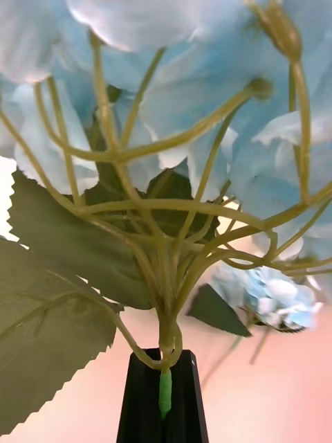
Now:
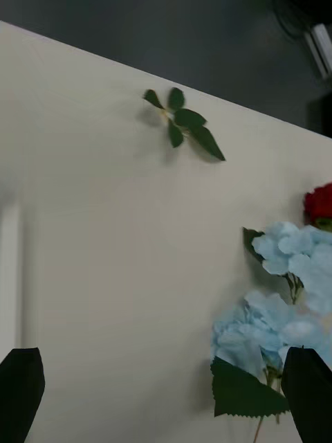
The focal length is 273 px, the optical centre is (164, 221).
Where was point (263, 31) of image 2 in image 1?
out of view
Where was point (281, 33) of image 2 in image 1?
out of view
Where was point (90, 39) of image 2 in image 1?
out of view
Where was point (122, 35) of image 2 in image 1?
out of view
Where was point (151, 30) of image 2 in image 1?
out of view
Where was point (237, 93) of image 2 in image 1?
out of view
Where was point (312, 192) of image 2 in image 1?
out of view
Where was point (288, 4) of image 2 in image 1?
out of view
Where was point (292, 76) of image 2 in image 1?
out of view
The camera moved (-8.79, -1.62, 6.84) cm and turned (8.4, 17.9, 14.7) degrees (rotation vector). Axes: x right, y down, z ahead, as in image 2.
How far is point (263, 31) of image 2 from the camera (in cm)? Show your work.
In image 1: out of view, so can't triangulate
Depth by eye ≈ 193.7 cm
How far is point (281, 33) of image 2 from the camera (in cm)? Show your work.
In image 1: out of view, so can't triangulate
Depth by eye ≈ 205.5 cm
